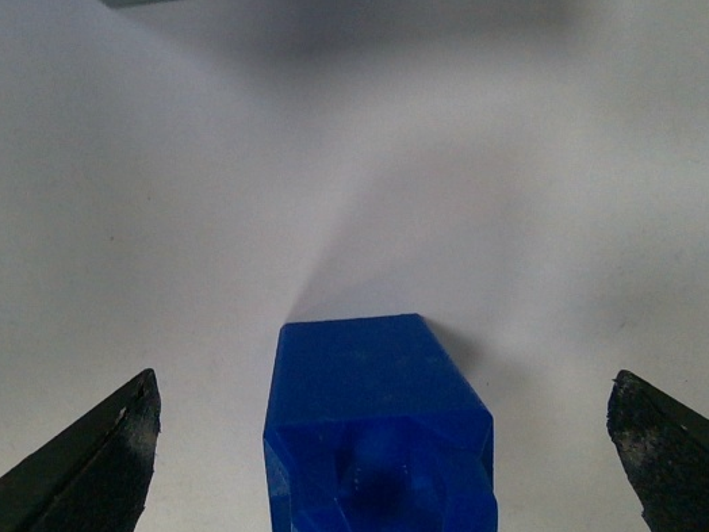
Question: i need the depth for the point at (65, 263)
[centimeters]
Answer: 14.9 centimeters

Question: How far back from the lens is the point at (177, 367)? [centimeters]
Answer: 15.9 centimeters

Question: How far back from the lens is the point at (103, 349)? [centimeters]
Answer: 15.5 centimeters

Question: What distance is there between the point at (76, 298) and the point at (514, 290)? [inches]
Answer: 5.1 inches

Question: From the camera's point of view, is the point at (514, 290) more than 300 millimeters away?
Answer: no

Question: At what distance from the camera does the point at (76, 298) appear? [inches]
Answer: 6.0 inches

